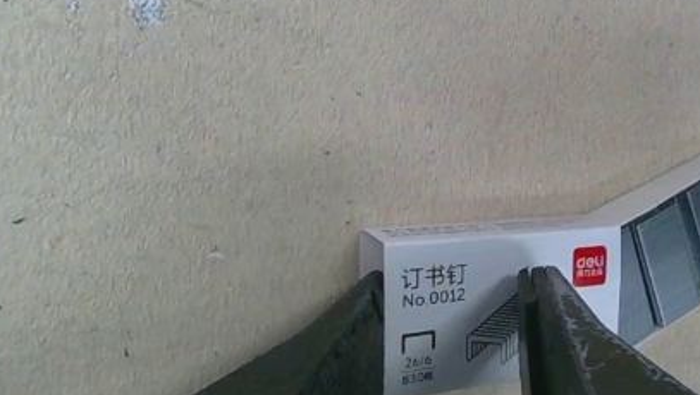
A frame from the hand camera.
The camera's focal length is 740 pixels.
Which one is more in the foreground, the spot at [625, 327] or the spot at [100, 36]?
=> spot at [100, 36]
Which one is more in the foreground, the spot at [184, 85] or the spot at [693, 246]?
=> spot at [184, 85]
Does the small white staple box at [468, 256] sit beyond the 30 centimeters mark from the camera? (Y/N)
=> N
